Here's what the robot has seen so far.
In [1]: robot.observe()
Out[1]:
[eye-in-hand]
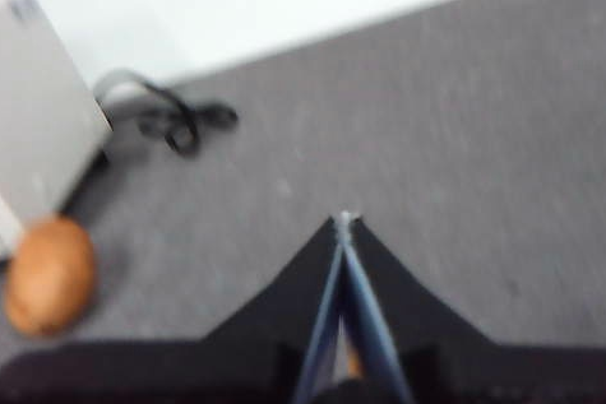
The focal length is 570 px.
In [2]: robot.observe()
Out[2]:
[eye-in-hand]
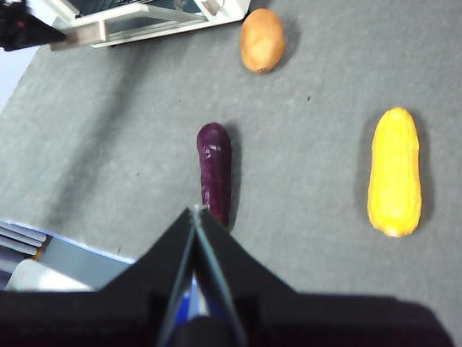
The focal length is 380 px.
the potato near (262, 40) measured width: 6.2 centimetres
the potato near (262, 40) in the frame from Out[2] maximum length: 8.9 centimetres
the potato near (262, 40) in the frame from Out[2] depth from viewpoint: 50.2 centimetres
